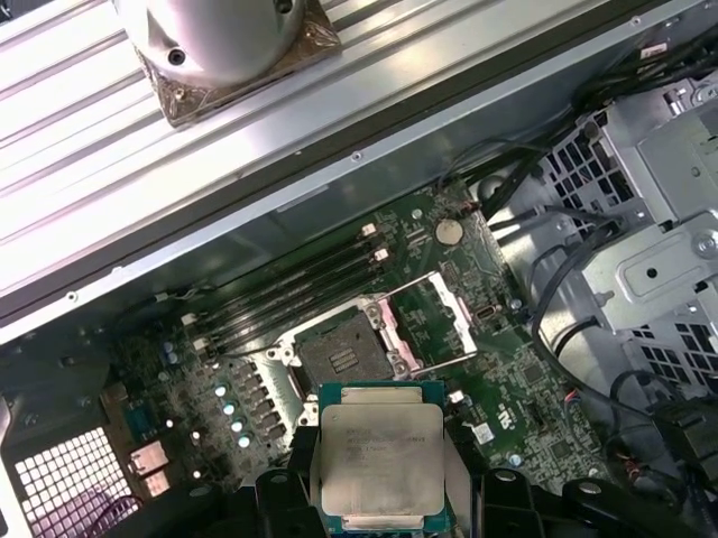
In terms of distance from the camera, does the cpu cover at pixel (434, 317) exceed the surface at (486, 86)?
yes
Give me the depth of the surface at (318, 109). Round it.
Its depth is about 0.37 metres.
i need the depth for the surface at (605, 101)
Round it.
Maybe 0.27 metres.
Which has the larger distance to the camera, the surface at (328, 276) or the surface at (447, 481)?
Farther: the surface at (328, 276)
